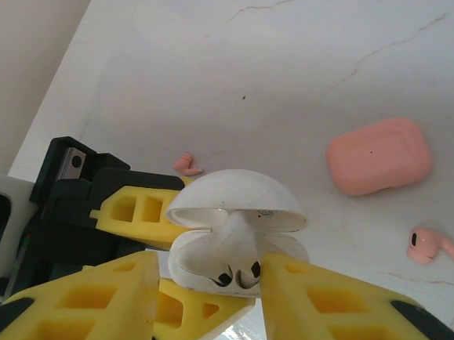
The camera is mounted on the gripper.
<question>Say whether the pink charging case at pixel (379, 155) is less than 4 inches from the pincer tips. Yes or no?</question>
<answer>No</answer>
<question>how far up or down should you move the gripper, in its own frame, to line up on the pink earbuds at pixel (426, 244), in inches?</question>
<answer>Move 2.0 inches down.</answer>
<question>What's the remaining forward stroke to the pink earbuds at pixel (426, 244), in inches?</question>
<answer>Around 2.6 inches to go.</answer>
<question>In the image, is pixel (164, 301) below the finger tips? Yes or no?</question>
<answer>Yes.</answer>
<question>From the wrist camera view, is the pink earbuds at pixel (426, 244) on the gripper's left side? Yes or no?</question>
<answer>No</answer>
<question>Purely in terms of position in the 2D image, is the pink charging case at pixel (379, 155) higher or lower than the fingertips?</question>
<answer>The pink charging case at pixel (379, 155) is higher in the 2D image.</answer>
